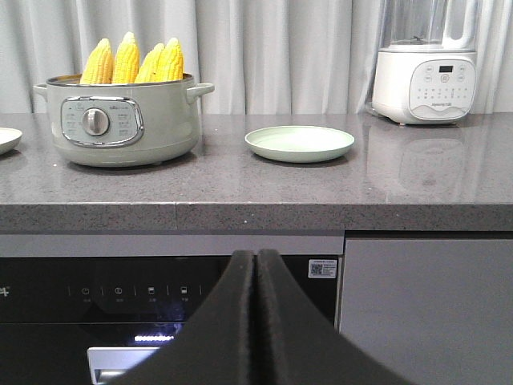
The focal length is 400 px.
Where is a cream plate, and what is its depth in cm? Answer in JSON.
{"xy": [284, 143], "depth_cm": 77.4}
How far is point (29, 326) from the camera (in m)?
0.605
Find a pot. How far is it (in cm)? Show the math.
Pixel: (143, 123)
Edges: (51, 121), (198, 119)
Size in the image = √((198 − 51)² + (121 − 119)²) = 147 px
Physical size ≈ 23.0 cm
Depth = focal length × physical size / size in the image = 400 × 23.0 / 147 = 62.6 cm
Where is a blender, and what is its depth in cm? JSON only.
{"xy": [426, 76], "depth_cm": 87.8}
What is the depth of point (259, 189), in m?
0.563
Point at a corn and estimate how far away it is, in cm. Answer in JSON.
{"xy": [97, 72], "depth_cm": 71.6}
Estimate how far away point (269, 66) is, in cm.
109.0
